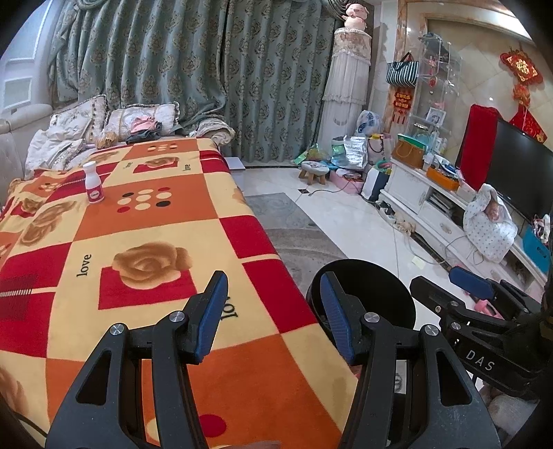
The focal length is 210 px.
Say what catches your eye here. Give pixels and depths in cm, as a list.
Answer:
- pink label (95,194): 40.5 cm
- small stool (313,171): 185.3 cm
- white TV cabinet (436,204): 124.7 cm

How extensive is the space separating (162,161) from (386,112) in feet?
7.036

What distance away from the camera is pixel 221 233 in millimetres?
385

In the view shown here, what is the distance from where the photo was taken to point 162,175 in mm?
576

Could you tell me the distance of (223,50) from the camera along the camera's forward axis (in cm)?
141.3

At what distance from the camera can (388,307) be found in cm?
36.0

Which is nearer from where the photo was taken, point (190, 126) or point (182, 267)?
point (182, 267)

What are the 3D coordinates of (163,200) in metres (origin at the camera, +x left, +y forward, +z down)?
(0.259, 0.457, -0.061)

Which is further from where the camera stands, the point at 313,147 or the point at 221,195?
the point at 313,147

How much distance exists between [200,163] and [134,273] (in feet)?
1.642

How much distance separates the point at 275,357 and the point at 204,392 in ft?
0.300

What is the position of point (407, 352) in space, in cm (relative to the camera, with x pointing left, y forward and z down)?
(-5.5, 6.3, 5.1)

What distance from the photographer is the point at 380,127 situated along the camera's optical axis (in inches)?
70.70

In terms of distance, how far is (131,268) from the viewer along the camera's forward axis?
28.2 centimetres

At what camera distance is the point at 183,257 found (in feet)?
1.055

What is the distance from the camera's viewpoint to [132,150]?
2.587ft

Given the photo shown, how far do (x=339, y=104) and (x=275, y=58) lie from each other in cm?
82.6

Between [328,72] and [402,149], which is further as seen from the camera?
[328,72]
